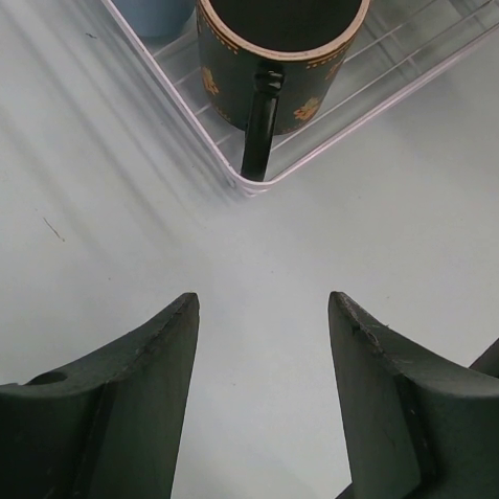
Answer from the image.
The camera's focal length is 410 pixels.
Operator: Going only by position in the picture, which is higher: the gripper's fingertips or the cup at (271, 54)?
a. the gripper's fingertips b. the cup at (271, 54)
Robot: b. the cup at (271, 54)
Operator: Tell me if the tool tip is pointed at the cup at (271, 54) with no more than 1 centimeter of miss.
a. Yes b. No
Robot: b. No
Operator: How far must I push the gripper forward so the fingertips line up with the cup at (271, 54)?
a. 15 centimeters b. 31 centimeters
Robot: a. 15 centimeters
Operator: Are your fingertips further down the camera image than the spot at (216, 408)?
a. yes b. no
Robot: b. no
